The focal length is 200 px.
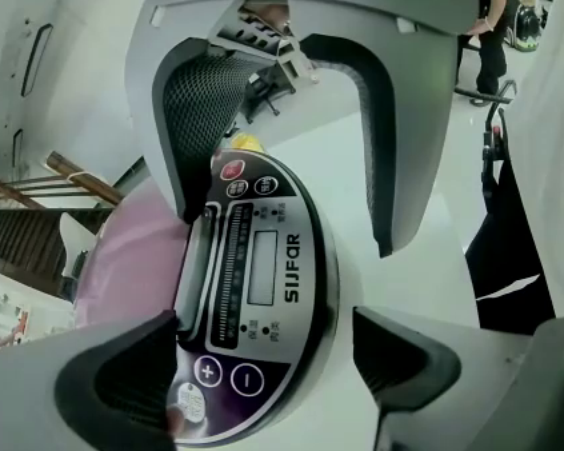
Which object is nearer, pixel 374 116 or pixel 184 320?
pixel 374 116

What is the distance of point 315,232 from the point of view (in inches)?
4.26

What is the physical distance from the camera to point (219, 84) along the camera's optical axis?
0.102 metres

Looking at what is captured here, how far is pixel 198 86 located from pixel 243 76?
0.128 ft

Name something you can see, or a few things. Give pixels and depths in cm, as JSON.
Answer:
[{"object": "dark panel", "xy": [260, 276], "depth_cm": 10.1}, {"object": "silver bar", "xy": [191, 286], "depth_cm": 10.4}]

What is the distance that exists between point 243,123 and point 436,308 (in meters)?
2.396

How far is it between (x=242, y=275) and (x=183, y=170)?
0.068 metres

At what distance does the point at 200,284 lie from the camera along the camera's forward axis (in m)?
0.104

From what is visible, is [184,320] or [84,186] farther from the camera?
[84,186]

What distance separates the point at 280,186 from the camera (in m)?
0.127

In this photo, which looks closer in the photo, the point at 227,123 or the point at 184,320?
the point at 184,320

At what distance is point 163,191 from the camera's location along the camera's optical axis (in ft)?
0.360

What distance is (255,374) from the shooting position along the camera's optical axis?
0.081m

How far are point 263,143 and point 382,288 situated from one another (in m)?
1.935

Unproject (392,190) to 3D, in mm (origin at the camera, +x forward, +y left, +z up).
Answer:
(87, -51, 16)

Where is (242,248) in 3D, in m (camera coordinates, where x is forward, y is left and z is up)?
(0.109, 0.022, -0.013)

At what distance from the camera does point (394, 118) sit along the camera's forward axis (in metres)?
0.068

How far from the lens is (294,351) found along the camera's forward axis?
0.083 metres
